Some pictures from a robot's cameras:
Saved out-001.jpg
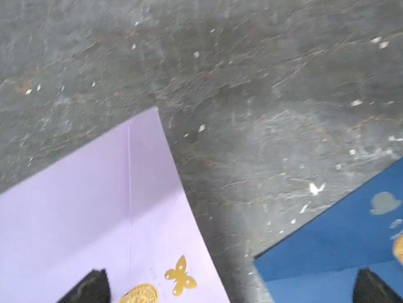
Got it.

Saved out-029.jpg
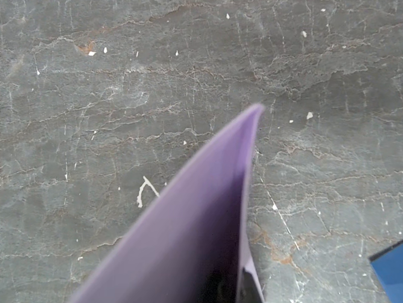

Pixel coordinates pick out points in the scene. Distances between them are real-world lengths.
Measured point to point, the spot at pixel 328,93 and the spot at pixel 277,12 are 3 inches apart.
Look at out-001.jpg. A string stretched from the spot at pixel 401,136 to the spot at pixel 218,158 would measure 6 inches.
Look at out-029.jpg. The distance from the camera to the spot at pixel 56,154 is 11 inches.
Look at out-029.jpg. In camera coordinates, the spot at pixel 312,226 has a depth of 9 inches.
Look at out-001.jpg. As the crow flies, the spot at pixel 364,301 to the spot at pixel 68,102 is 12 inches.
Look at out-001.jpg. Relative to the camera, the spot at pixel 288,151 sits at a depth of 9 inches.
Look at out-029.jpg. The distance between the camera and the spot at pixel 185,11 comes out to 10 inches.
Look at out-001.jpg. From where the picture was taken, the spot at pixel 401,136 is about 8 inches away.
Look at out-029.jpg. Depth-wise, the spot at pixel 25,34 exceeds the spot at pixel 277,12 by 2 inches.
